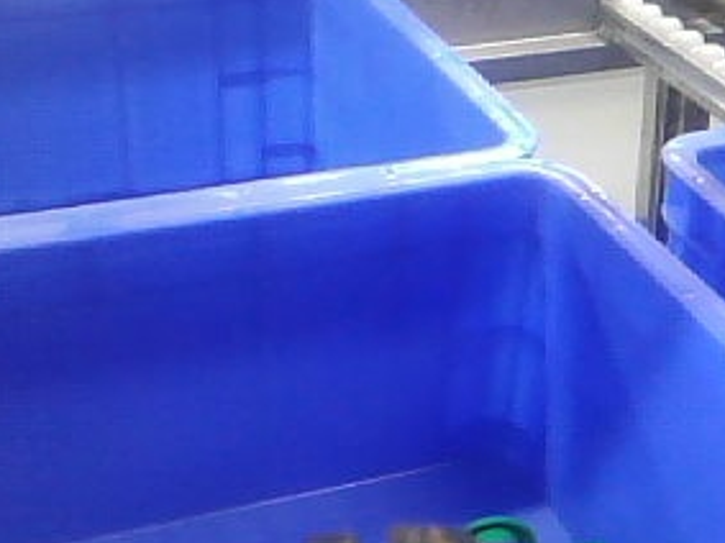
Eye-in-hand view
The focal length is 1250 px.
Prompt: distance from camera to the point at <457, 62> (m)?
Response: Approximately 0.648 m

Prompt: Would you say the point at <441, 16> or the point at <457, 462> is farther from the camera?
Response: The point at <441, 16>

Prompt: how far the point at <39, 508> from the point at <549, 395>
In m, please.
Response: Approximately 0.232 m

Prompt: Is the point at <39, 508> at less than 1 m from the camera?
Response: Yep

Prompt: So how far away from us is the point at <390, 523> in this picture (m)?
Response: Approximately 0.576 m

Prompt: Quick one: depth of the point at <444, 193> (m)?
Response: Approximately 0.530 m

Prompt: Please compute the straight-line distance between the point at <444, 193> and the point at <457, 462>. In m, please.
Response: Approximately 0.151 m

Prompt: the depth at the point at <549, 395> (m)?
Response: Approximately 0.571 m

